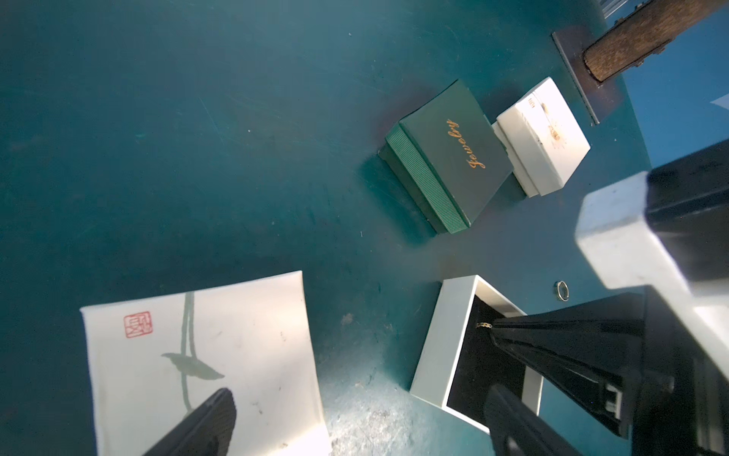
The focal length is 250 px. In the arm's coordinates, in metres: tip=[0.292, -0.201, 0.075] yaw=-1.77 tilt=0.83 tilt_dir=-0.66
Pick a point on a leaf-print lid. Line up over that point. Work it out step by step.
Leaf-print lid: pixel (237, 336)
Spot straight below the gripper: (315, 358)
Error right in the image ~ -0.044 m
Error up in the image ~ 0.015 m
Image right, in the arm's axes = (cos(yaw), sin(yaw)) = (cos(-1.77), sin(-1.77)) = (-0.198, -0.980)
Image up, in the arm's axes = (-sin(yaw), cos(yaw)) = (0.980, -0.198)
Move = error right * image right + error up * image up = -0.044 * (-0.198, -0.980) + 0.015 * (0.980, -0.198) = (0.023, 0.040) m
Goal = tip + move = (0.292, -0.201) + (0.023, 0.040) = (0.315, -0.161) m
Distance to move = sqrt(0.023**2 + 0.040**2) = 0.046 m
Lined up before moving (within 0.02 m)? 0.046 >= 0.02, so no
